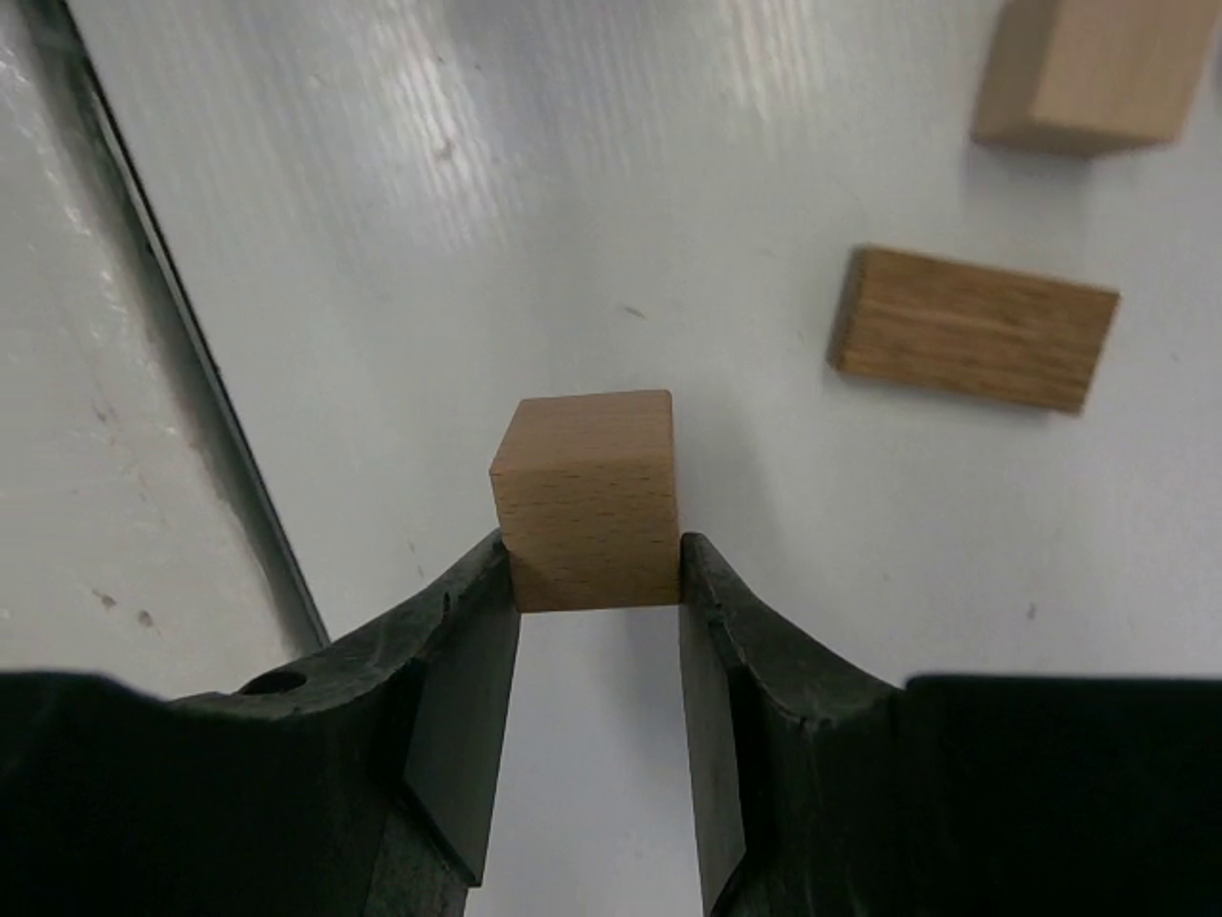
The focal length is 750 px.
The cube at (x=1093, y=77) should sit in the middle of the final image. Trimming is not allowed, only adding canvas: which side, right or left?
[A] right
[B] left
A
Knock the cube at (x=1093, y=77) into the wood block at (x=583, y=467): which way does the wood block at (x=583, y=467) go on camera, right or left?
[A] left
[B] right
A
